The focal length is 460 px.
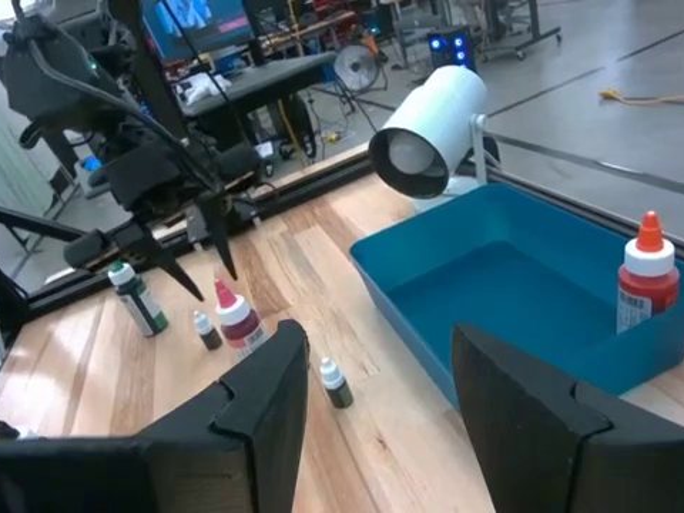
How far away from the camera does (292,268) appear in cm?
63.1

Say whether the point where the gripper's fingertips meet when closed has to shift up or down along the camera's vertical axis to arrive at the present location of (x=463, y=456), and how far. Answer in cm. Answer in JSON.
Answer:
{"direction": "down", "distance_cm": 12.3}

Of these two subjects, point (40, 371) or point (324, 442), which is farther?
point (40, 371)

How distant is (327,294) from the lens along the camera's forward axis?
0.551 meters

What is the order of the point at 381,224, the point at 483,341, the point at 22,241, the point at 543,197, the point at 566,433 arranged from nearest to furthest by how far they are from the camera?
the point at 566,433 < the point at 483,341 < the point at 543,197 < the point at 381,224 < the point at 22,241

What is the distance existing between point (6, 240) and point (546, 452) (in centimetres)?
447.9

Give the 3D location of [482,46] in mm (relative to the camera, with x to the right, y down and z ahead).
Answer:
(1475, -2208, 4891)

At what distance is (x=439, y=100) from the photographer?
0.568 meters

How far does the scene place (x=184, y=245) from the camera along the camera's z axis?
0.780 metres

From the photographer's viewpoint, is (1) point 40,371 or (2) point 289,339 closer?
(2) point 289,339

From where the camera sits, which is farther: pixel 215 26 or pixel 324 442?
pixel 215 26

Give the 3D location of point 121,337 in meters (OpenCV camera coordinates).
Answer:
(-0.292, 0.107, 0.610)

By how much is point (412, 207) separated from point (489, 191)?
17.1 centimetres

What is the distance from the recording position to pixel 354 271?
57.7 centimetres

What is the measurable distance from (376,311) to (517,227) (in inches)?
7.12

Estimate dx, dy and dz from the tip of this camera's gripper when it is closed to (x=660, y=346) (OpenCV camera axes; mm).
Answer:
(208, 43, 207)

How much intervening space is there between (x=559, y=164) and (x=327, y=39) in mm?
3052

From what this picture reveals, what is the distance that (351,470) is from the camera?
1.126 ft

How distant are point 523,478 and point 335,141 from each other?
383.1cm

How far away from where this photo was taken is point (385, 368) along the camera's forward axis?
423 mm

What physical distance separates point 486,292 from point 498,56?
501.4 centimetres

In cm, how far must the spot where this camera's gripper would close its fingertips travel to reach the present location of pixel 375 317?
38.4

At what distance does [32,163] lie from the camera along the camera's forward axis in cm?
412.5

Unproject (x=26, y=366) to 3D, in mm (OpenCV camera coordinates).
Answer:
(-427, 149, 617)

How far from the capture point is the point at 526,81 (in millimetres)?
3995

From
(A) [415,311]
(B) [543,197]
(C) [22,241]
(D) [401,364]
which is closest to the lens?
(D) [401,364]

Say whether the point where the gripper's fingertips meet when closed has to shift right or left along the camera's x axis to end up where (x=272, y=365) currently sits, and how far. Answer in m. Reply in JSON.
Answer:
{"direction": "left", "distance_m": 0.021}
